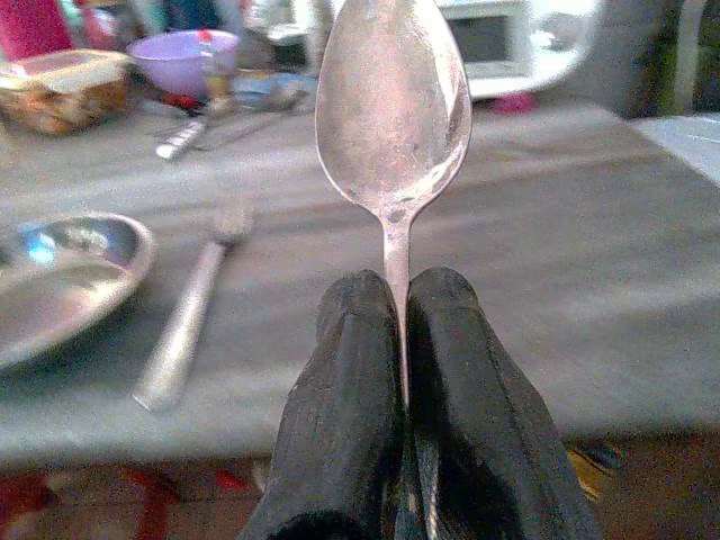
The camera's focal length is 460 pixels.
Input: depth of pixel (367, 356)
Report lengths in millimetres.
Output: 67 millimetres
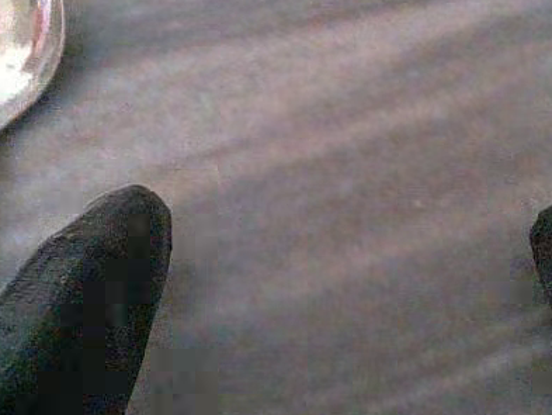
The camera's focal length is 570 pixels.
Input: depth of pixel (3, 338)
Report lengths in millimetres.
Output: 62 millimetres
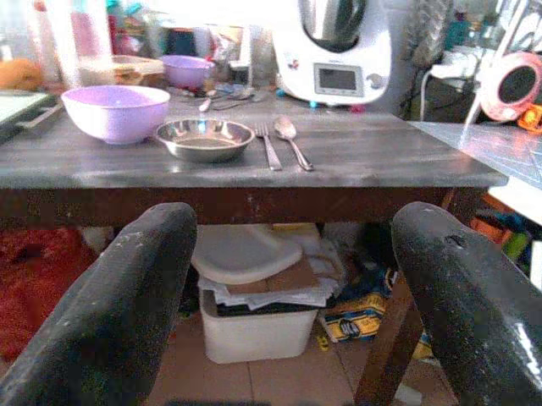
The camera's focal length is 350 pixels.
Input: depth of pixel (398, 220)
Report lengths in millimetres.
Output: 98 millimetres
